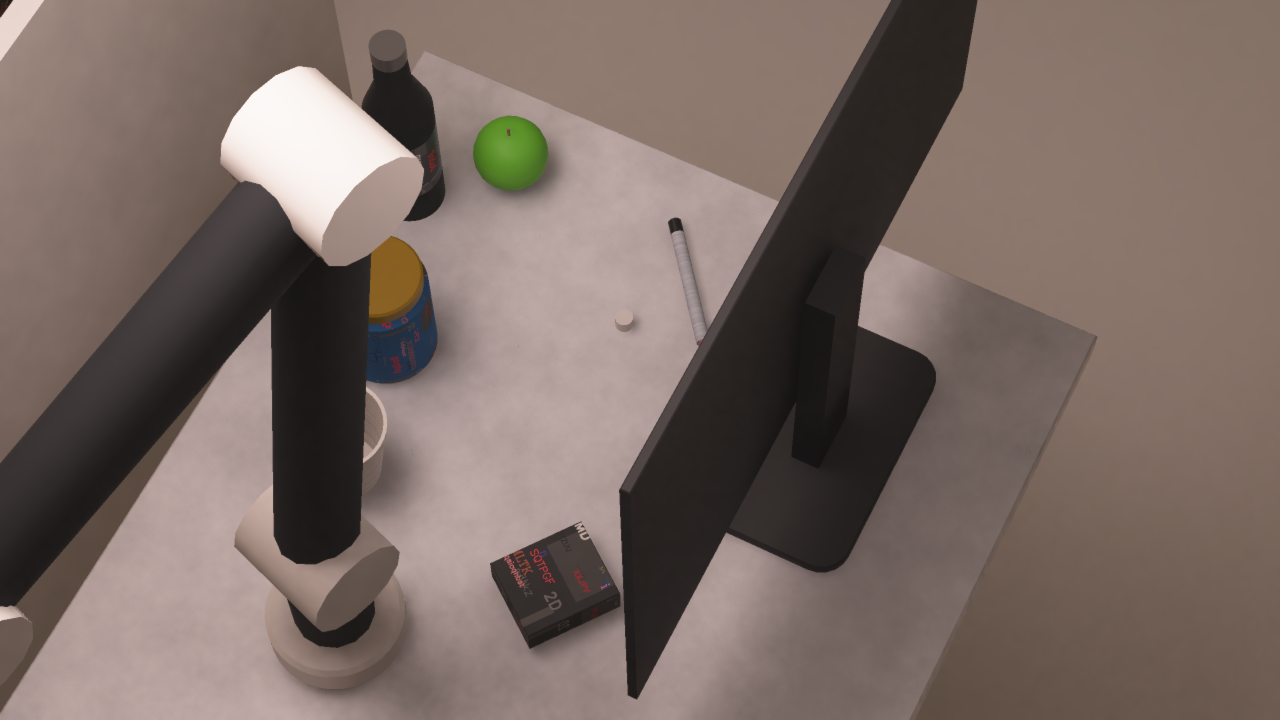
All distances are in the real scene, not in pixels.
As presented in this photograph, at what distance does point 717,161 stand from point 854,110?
1.369 meters

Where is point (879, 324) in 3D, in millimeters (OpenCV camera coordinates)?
(205, -30, 2377)

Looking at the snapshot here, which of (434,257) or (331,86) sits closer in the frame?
(331,86)

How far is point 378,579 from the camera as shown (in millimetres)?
2120

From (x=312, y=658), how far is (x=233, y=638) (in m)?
0.084

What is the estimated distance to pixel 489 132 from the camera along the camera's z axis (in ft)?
7.882

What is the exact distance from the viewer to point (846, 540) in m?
2.275

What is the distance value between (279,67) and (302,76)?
0.786 meters

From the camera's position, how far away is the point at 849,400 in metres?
2.333

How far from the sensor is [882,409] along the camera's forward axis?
2329mm

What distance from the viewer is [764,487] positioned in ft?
7.538

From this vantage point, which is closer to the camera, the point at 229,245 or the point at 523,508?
the point at 229,245

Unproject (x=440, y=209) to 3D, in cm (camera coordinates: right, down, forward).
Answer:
(-17.4, -13.2, 243.3)

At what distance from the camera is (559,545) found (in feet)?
7.400

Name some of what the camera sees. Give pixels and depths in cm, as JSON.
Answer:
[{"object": "box", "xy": [555, 584], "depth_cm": 224.0}, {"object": "marker", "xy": [688, 279], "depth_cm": 238.5}]

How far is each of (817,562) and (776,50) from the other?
1240mm

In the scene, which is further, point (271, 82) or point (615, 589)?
point (615, 589)

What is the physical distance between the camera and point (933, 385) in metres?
2.340
